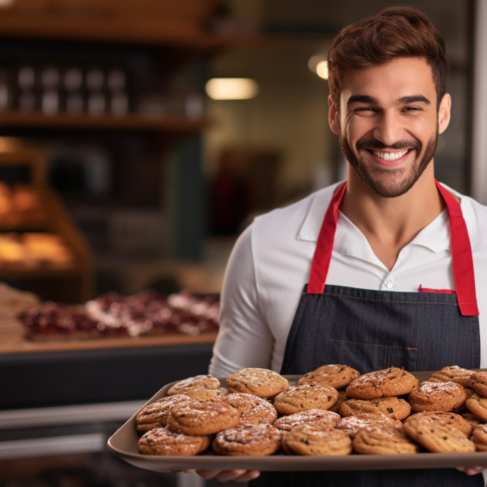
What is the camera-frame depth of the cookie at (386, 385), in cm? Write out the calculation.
Edge pixels: (345, 388), (417, 379)
True size across the view: about 13.1 cm
Apparent size = sqrt((417 - 345)^2 + (388 - 379)^2) = 73 px
Focal length: about 850 px
Distance = focal length * true size / apparent size = 850 * 13.1 / 73 = 152.5 cm
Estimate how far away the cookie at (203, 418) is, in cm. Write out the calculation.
Edge pixels: (167, 417), (240, 417)
True size across the view: about 12.1 cm
Apparent size = 240 - 167 = 73 px
Distance = focal length * true size / apparent size = 850 * 12.1 / 73 = 140.9 cm
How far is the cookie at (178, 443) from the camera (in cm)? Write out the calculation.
Edge pixels: (139, 440), (210, 443)
True size across the view: about 11.4 cm
Apparent size = sqrt((210 - 139)^2 + (443 - 440)^2) = 71 px
Distance = focal length * true size / apparent size = 850 * 11.4 / 71 = 136.5 cm
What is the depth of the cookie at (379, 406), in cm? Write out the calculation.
Edge pixels: (340, 404), (411, 409)
True size across the view: about 12.5 cm
Apparent size = sqrt((411 - 340)^2 + (409 - 404)^2) = 71 px
Distance = focal length * true size / apparent size = 850 * 12.5 / 71 = 149.6 cm
